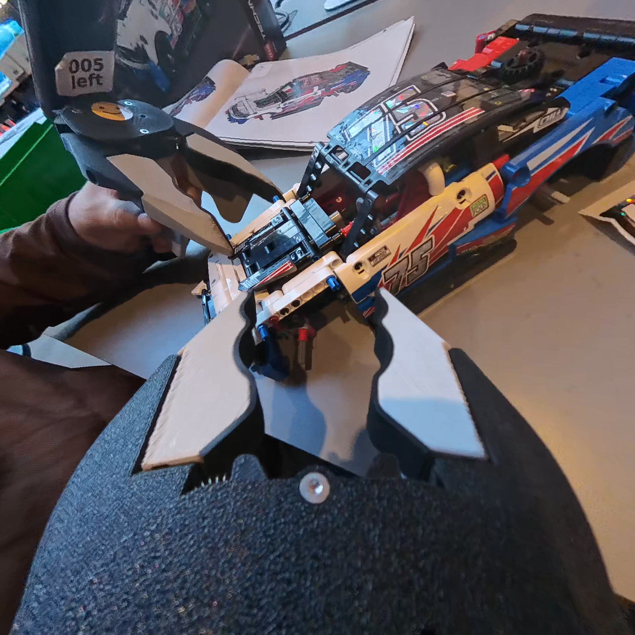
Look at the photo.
| less depth (the box at pixel <192, 41> vs the open booklet at pixel <309, 93>) | The open booklet. |
| the open booklet at pixel <309, 93> → pixel <165, 424> length | 42 centimetres. |
| far object pixel <294, 180> vs pixel <292, 212> | Pixel <294, 180>. |
| pixel <514, 381> depth estimate | 13 centimetres. |
